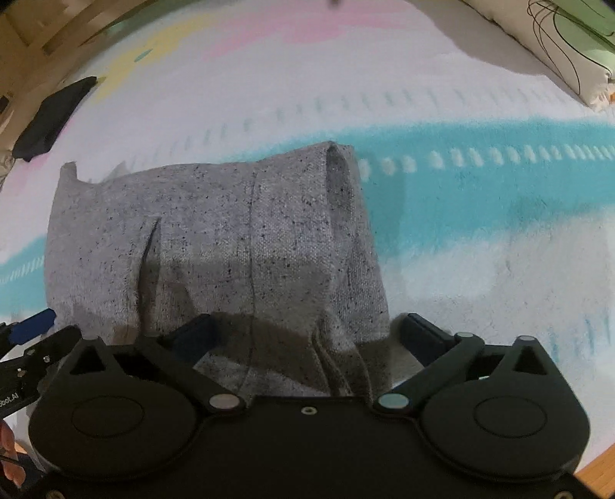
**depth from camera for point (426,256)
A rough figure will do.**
roughly 0.16 meters

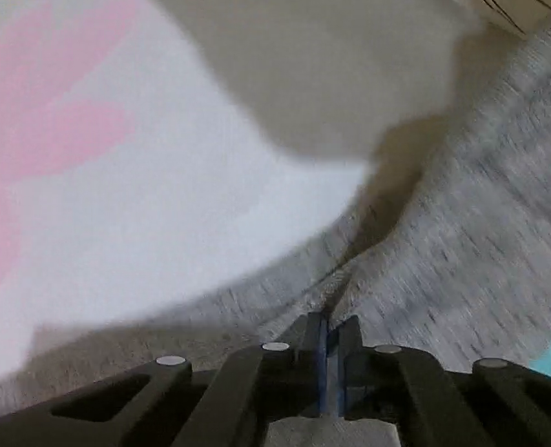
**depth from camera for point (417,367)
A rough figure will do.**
roughly 0.09 meters

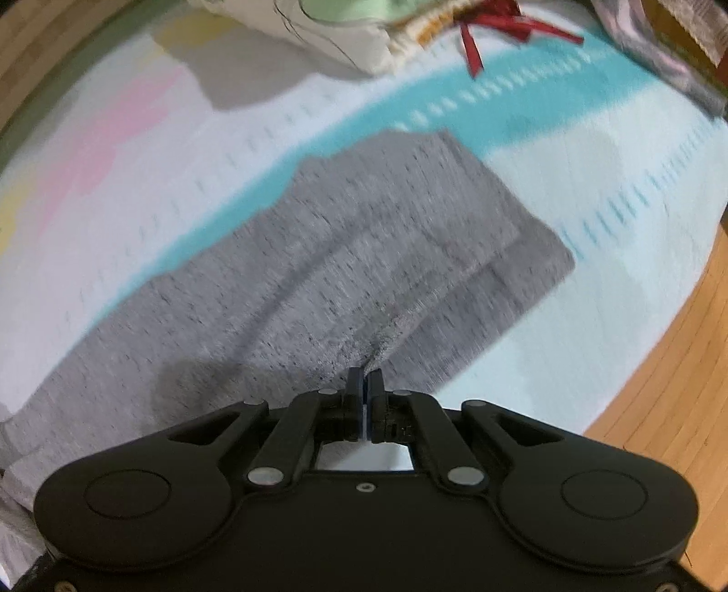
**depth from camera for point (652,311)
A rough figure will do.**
roughly 0.16 meters

